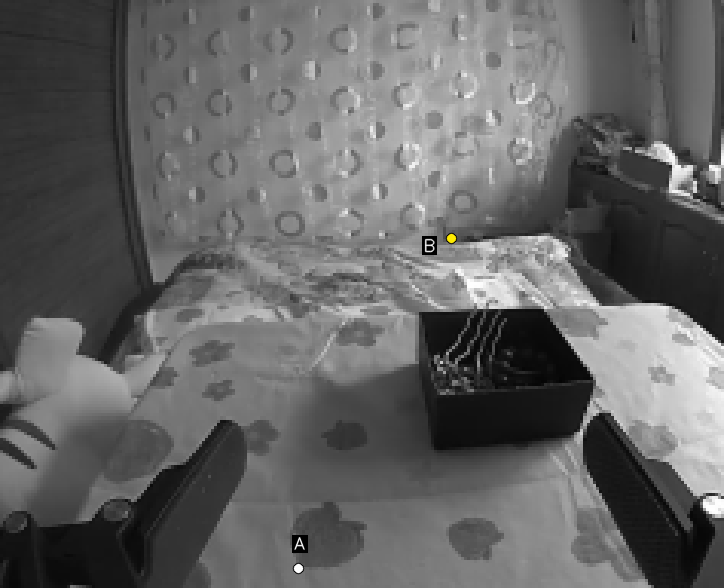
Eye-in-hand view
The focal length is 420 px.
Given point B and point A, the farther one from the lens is point B.
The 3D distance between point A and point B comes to 217cm.
